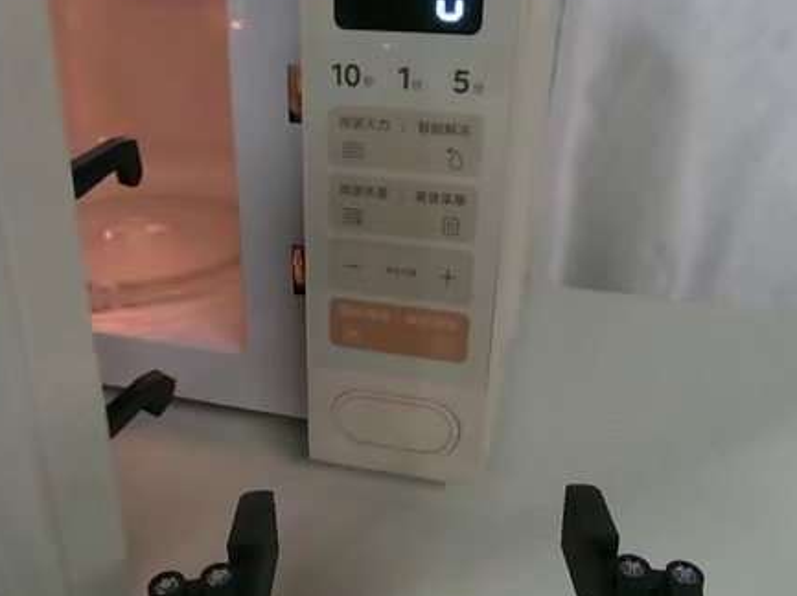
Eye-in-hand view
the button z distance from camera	0.319 m
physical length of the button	0.057 m
